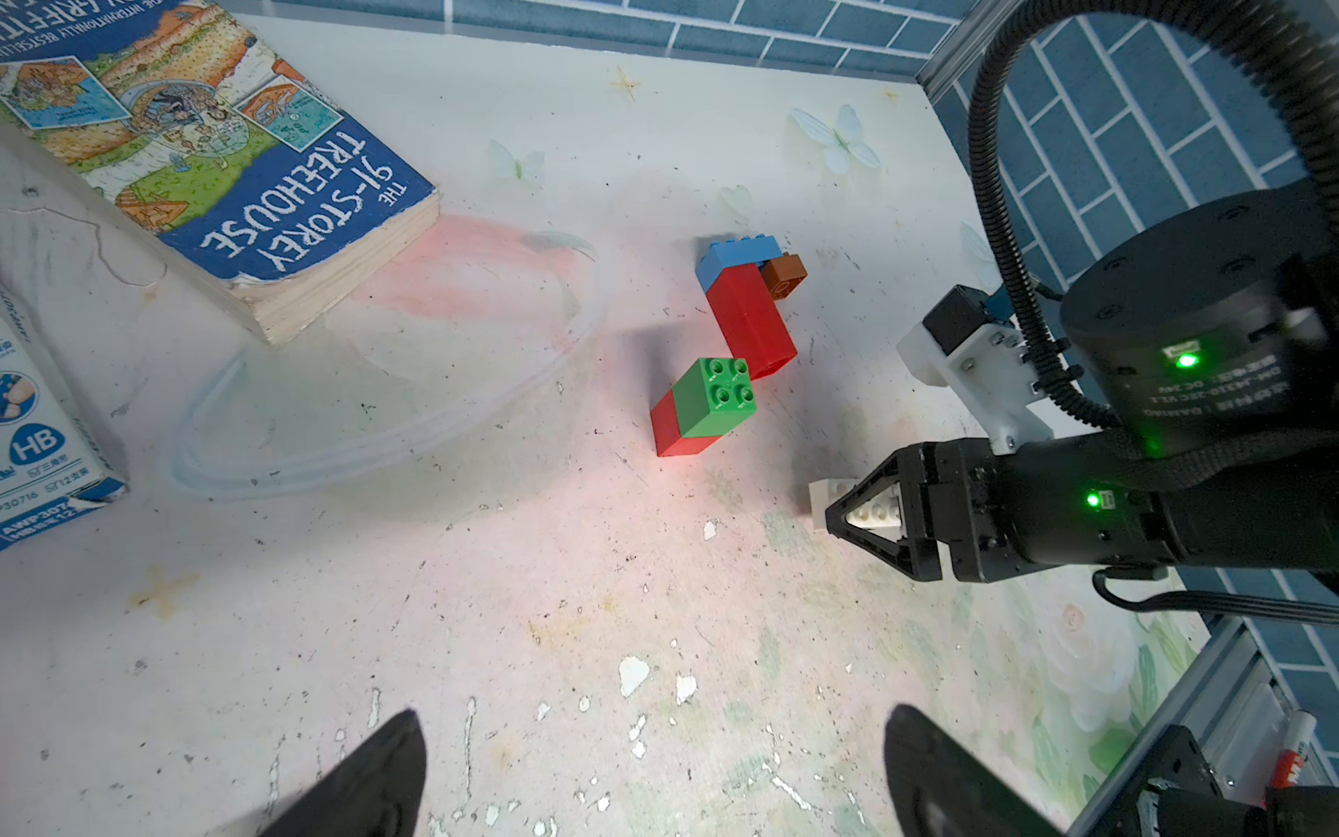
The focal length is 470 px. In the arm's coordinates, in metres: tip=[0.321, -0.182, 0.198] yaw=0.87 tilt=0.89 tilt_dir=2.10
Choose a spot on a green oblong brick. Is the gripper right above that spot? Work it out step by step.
Green oblong brick: at (713, 390)
Going straight down, the gripper lands at: (525, 662)
Gap right in the image ≈ 0.080 m
Gap up in the image ≈ 0.132 m
Image right, in the arm's axes = (cos(yaw), sin(yaw)) = (cos(0.87), sin(0.87)) = (0.645, 0.764)
Image up, in the arm's axes = (-sin(yaw), cos(yaw)) = (-0.764, 0.645)
Move = gap right × image right + gap up × image up = 0.080 × (0.645, 0.764) + 0.132 × (-0.764, 0.645) = (-0.049, 0.146) m
New position = tip + move = (0.321, -0.182) + (-0.049, 0.146) = (0.272, -0.036) m
Distance to move = √((-0.049)² + 0.146²) = 0.154 m
Lined up (within 0.02 m)? 0.154 ≥ 0.02, so no
